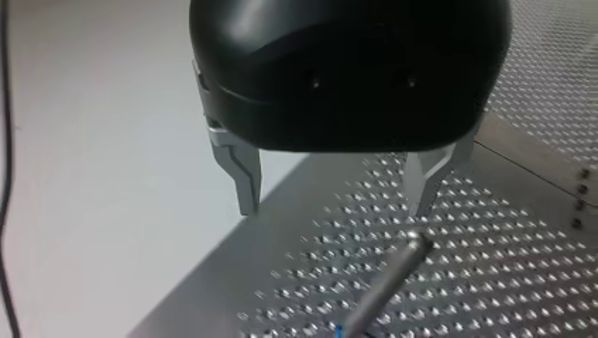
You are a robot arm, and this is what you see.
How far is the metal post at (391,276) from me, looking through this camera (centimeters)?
Roughly 18 centimeters.
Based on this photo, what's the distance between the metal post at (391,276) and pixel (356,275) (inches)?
It's about 6 inches.
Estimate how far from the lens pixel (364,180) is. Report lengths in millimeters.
Approximately 403 millimeters.
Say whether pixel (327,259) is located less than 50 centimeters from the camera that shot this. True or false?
true
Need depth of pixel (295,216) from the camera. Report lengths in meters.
I'd say 0.36 meters.
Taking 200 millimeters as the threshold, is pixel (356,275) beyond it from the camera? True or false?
true
